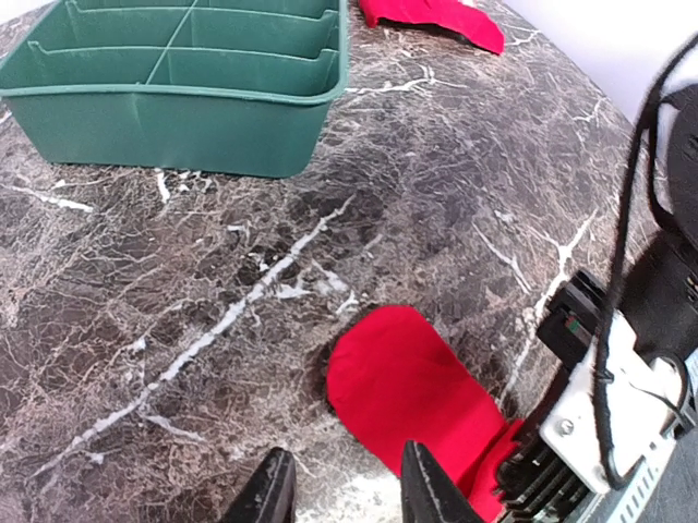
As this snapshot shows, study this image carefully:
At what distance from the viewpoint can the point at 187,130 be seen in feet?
0.647

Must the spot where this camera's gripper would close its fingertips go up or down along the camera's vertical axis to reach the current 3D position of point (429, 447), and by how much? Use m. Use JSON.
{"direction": "down", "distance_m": 0.055}

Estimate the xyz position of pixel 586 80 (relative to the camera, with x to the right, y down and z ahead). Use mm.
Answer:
(420, -312, 491)

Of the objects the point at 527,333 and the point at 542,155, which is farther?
the point at 542,155

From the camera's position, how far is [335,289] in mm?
232

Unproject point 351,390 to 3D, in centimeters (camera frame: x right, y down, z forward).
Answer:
(0.7, 7.2, 20.4)

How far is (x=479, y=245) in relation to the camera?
274 millimetres

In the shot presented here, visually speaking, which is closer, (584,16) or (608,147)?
(608,147)

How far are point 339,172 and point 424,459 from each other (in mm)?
226

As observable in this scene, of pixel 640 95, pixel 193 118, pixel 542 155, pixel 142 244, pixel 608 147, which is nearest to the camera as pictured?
pixel 193 118

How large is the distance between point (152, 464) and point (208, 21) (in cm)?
30.2

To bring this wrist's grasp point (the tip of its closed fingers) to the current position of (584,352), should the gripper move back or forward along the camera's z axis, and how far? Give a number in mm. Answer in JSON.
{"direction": "forward", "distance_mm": 49}

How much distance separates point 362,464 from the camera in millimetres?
191

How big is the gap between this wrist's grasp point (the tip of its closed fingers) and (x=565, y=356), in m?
0.115

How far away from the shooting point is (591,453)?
98 millimetres

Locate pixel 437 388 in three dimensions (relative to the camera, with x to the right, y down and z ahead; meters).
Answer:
(0.059, 0.075, 0.211)

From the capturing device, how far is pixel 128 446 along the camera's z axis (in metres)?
0.165

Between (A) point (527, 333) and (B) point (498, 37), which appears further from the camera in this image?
(B) point (498, 37)

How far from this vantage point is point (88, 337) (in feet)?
0.602

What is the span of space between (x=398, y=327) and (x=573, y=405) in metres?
0.125

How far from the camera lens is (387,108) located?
0.316m

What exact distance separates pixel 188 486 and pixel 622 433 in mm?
203

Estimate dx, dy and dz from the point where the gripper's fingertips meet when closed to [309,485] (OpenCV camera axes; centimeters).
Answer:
(-1.9, 7.0, 9.0)

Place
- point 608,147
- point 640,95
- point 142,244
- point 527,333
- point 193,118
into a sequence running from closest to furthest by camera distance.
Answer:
point 193,118 → point 142,244 → point 527,333 → point 608,147 → point 640,95

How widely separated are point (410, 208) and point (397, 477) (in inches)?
7.27

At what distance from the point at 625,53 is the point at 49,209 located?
865 millimetres

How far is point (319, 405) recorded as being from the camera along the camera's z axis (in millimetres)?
200
